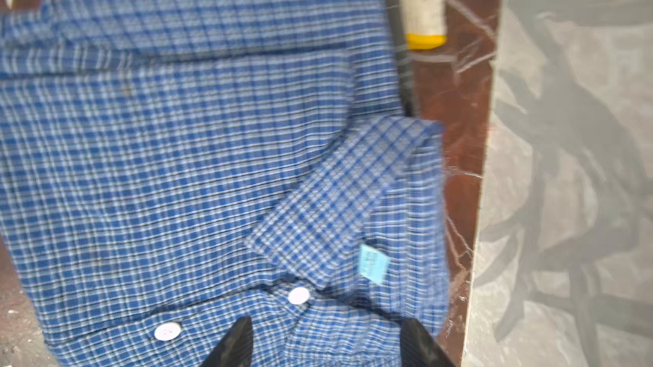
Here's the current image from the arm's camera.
> To center the shirt at [192, 185] on the gripper's axis, what sideways and vertical motion is required?
Left: 77 mm / up: 19 mm
> How far from the camera would you say the shirt at [192, 185] is?
146 mm
